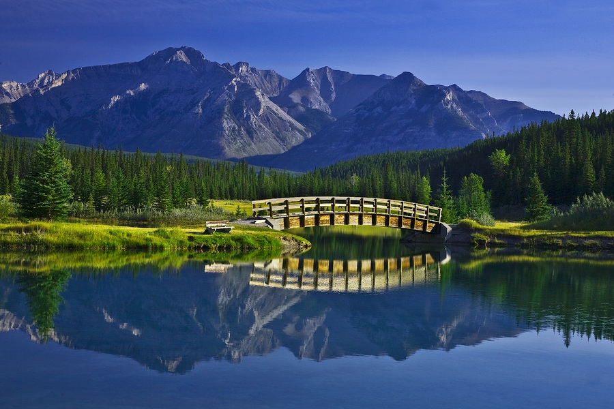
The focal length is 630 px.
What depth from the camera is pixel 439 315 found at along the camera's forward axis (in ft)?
89.1

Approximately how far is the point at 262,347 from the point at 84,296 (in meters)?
12.4

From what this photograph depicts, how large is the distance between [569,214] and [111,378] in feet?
203

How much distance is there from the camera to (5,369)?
1783cm

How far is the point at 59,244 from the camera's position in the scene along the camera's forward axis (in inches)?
1905

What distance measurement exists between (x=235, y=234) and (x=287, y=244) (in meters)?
5.27

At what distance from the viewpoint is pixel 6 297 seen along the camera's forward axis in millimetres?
28750

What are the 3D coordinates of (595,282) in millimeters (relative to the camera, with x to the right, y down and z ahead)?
(17035, 4617, 37344)

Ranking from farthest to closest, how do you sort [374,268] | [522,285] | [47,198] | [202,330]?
1. [47,198]
2. [374,268]
3. [522,285]
4. [202,330]

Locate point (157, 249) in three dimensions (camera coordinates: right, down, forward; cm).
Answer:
(-1163, 354, 4928)

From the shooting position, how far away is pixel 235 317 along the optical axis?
85.0ft

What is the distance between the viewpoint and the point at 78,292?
30875 mm

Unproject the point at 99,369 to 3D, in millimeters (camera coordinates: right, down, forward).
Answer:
(-5939, 4746, 18125)

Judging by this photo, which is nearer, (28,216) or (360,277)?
(360,277)

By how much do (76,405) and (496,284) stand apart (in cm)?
2707

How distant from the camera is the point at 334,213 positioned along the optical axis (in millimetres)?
57781

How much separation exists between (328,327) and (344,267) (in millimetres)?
20535

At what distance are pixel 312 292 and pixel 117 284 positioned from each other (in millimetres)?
10324

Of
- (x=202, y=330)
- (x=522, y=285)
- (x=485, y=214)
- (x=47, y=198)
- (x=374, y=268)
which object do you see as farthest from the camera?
(x=485, y=214)

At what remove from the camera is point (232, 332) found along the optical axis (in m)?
23.5

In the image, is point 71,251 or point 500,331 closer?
point 500,331

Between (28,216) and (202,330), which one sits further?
(28,216)

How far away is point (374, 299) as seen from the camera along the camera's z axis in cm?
3116
